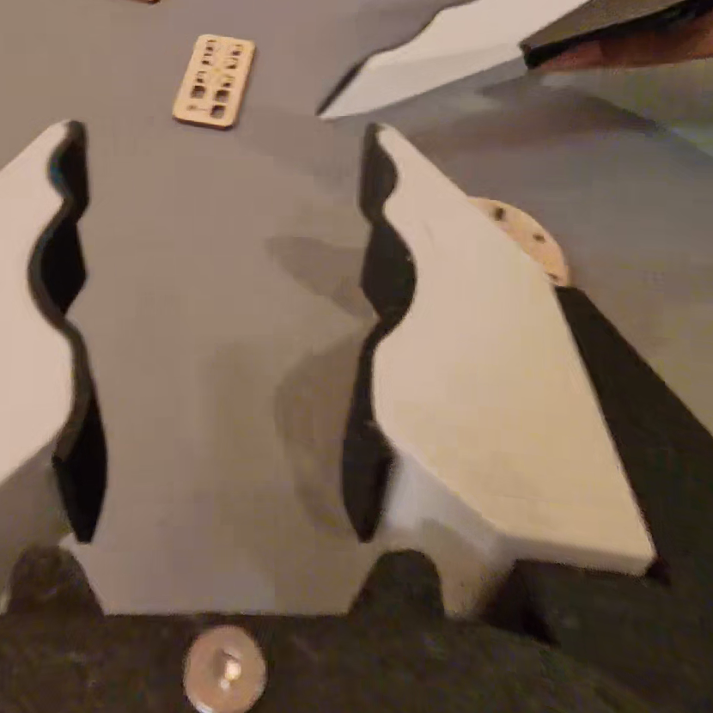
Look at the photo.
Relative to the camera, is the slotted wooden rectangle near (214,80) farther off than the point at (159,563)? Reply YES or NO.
YES
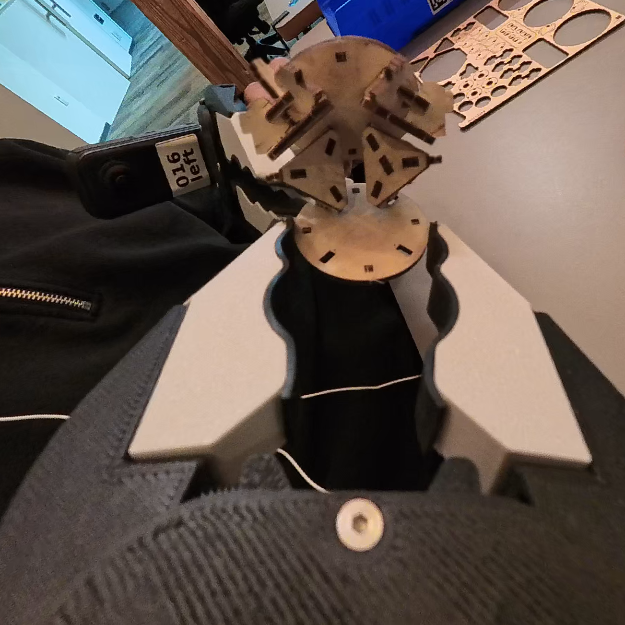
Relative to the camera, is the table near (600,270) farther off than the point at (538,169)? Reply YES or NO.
NO
